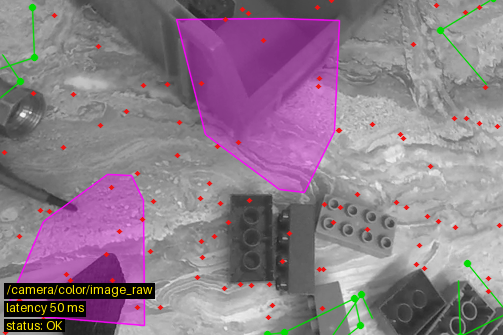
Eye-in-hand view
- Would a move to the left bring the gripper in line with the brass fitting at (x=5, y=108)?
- yes
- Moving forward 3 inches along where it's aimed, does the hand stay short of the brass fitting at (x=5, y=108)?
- yes
